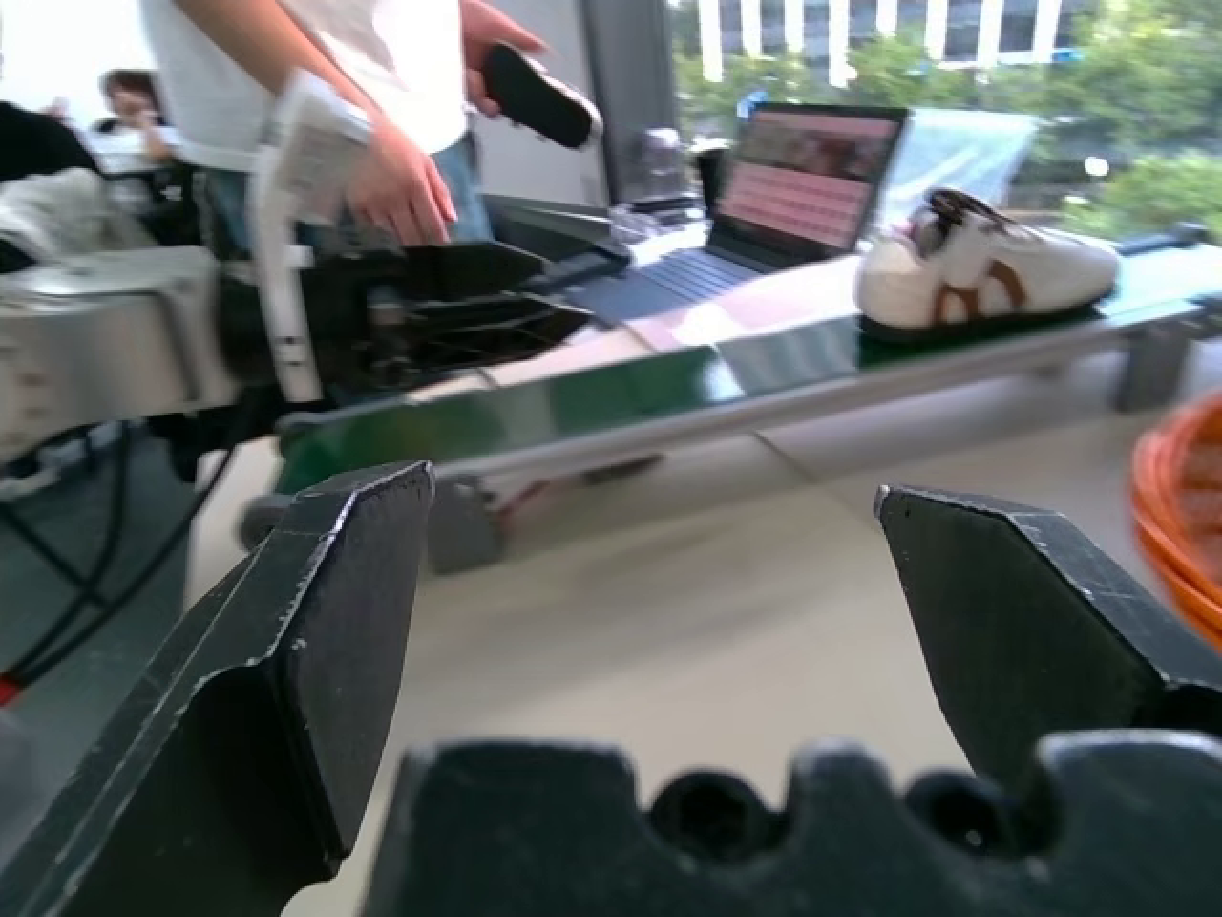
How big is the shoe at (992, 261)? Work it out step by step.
Actual span: about 15.5 cm
Opposite edges: (860, 271), (1115, 253)
Span in pixels = sqrt((1115 - 860)^2 + (271 - 253)^2) = 256 px
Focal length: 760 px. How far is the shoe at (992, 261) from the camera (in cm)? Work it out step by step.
Distance = focal length * actual span / span in pixels = 760 * 15.5 / 256 = 46.0 cm
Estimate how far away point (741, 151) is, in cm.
100.2
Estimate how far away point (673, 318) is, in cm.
70.4
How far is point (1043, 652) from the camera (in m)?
0.071
